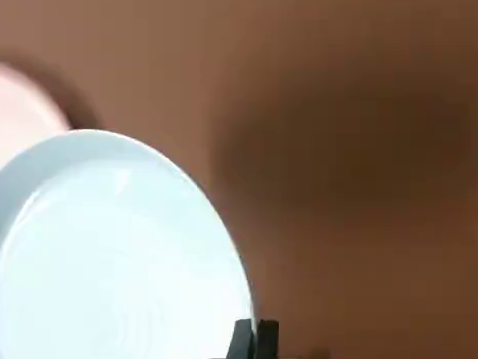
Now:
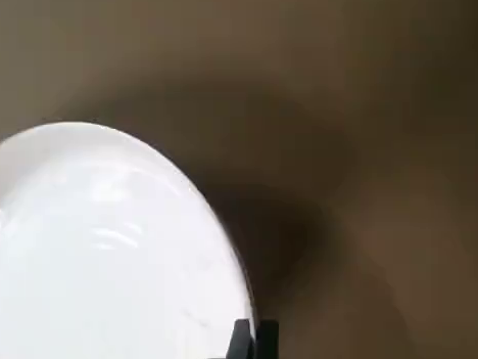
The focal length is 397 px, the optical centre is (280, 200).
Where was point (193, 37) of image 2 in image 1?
[67, 36]
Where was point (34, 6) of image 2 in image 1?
out of view
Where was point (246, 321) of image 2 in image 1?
on the gripper
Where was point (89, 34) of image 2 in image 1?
[3, 12]
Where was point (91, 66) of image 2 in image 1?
out of view
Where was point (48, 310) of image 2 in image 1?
out of view
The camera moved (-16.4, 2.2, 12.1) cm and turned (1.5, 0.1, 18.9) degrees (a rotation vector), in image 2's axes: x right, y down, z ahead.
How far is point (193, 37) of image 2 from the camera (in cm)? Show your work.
Same point in image 1: (67, 36)
Lens distortion: small
With the camera's turn undone = (67, 36) rotated by (-1.5, -0.1, -18.9) degrees = (28, 125)
Shift in x = 28 - 193 = -165 px
Pixels from centre = 28 - 280 = -252 px
Depth = (focal length * move right - pixels from centre * move ahead) / shift = (397 * (-16.4) - (-252) * 12.1) / (-165) = (-6510.8 - (-3049.2)) / (-165) = -3461.6 / (-165) = 21.0 cm
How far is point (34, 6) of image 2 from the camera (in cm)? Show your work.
Same point in image 1: out of view, so can't triangulate
Estimated depth ≈ 19.7 cm
